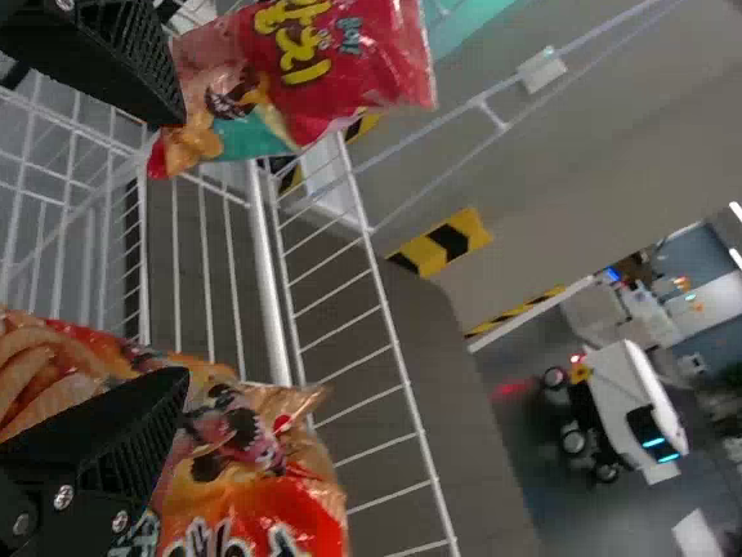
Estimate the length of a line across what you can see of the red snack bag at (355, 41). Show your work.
Actual size ≈ 11.6 cm
Opposite edges: (260, 70), (422, 22)
Size in the image = √((422 - 260)² + (70 - 22)²) = 169 px
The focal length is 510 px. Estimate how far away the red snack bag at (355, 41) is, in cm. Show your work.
Depth = focal length × actual size / size in the image = 510 × 11.6 / 169 = 35.0 cm
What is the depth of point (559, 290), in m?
2.010
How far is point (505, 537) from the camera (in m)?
0.820
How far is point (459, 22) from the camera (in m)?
1.772
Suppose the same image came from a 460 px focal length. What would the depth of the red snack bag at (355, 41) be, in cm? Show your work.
Depth = focal length × actual size / size in the image = 460 × 11.6 / 169 = 31.6 cm
